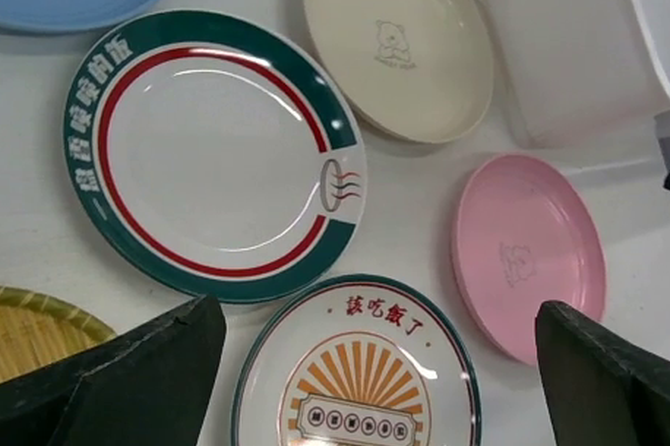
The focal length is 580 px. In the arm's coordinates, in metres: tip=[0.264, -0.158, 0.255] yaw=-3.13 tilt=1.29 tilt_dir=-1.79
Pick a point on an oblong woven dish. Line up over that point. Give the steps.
Oblong woven dish: at (0, 332)
Where the gripper would land: (140, 380)
Offset right in the picture: about -0.072 m
Offset up in the picture: about 0.017 m
Picture right, in the arm's axes = (cos(yaw), sin(yaw)) = (cos(-3.13), sin(-3.13)) = (-1.000, -0.012)
Picture up, in the arm's axes = (-sin(yaw), cos(yaw)) = (0.012, -1.000)
Move = offset right * picture right + offset up * picture up = -0.072 * (-1.000, -0.012) + 0.017 * (0.012, -1.000) = (0.072, -0.016) m
Target = tip + move = (0.264, -0.158) + (0.072, -0.016) = (0.336, -0.174) m
Length of the move = sqrt(0.072^2 + (-0.016)^2) = 0.074 m
Lined up before the move (within 0.02 m)? 0.074 >= 0.02, so no
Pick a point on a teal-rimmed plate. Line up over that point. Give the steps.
Teal-rimmed plate: at (214, 152)
Where the gripper would land: (140, 380)
Offset right in the picture: about 0.025 m
Offset up in the picture: about 0.150 m
Picture right, in the arm's axes = (cos(yaw), sin(yaw)) = (cos(-3.13), sin(-3.13)) = (-1.000, -0.012)
Picture up, in the arm's axes = (-sin(yaw), cos(yaw)) = (0.012, -1.000)
Move = offset right * picture right + offset up * picture up = 0.025 * (-1.000, -0.012) + 0.150 * (0.012, -1.000) = (-0.023, -0.150) m
Target = tip + move = (0.264, -0.158) + (-0.023, -0.150) = (0.241, -0.308) m
Length of the move = sqrt((-0.023)^2 + (-0.150)^2) = 0.152 m
Lined up before the move (within 0.02 m)? 0.152 >= 0.02, so no
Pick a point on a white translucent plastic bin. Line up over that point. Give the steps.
White translucent plastic bin: at (634, 6)
Where the gripper would land: (140, 380)
Offset right in the picture: about 0.271 m
Offset up in the picture: about 0.280 m
Picture right, in the arm's axes = (cos(yaw), sin(yaw)) = (cos(-3.13), sin(-3.13)) = (-1.000, -0.012)
Picture up, in the arm's axes = (-sin(yaw), cos(yaw)) = (0.012, -1.000)
Move = offset right * picture right + offset up * picture up = 0.271 * (-1.000, -0.012) + 0.280 * (0.012, -1.000) = (-0.268, -0.283) m
Target = tip + move = (0.264, -0.158) + (-0.268, -0.283) = (-0.004, -0.441) m
Length of the move = sqrt((-0.268)^2 + (-0.283)^2) = 0.390 m
Lined up before the move (within 0.02 m)? 0.390 >= 0.02, so no
